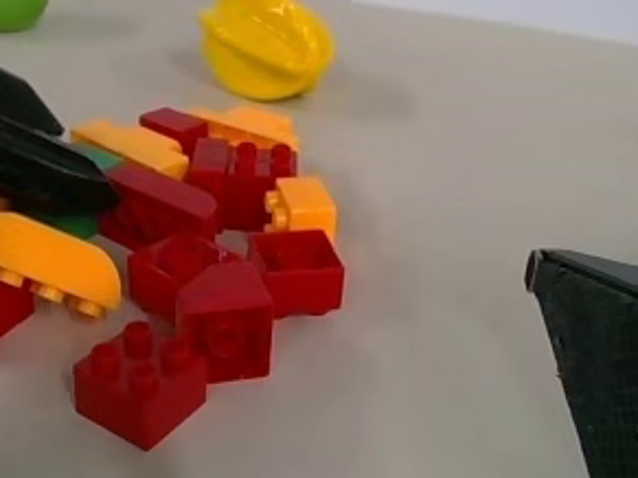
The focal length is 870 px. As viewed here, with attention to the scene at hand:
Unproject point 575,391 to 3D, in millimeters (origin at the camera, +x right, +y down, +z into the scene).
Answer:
(27, 16, 99)

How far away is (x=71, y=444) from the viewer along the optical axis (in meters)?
0.27

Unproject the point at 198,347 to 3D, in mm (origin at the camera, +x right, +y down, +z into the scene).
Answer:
(-41, 36, 289)

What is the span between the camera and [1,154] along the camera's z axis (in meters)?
0.30

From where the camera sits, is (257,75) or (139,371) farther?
(257,75)

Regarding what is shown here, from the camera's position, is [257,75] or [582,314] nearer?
[582,314]

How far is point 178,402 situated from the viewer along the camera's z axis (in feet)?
0.91

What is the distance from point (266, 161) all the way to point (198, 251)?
0.09m

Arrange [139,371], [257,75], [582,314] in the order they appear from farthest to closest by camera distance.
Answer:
[257,75]
[139,371]
[582,314]

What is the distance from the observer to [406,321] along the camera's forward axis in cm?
34.2

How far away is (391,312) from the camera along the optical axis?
348 mm

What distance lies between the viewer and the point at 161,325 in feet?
1.05

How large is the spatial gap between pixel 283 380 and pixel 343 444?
0.04 m

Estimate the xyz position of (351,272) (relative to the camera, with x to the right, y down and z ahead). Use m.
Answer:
(0.013, 0.014, 0.372)

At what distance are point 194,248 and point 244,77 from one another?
9.27 inches

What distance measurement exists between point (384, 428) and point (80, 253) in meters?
0.12

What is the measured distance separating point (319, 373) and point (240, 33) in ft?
0.93

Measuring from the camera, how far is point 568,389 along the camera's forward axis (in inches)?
3.95

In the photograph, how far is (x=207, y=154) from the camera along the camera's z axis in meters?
0.40

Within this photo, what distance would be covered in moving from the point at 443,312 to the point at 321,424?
8.6cm

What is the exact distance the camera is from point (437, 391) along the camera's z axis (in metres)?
0.31

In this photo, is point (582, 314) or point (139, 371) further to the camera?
point (139, 371)

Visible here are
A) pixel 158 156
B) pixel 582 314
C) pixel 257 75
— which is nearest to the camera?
pixel 582 314
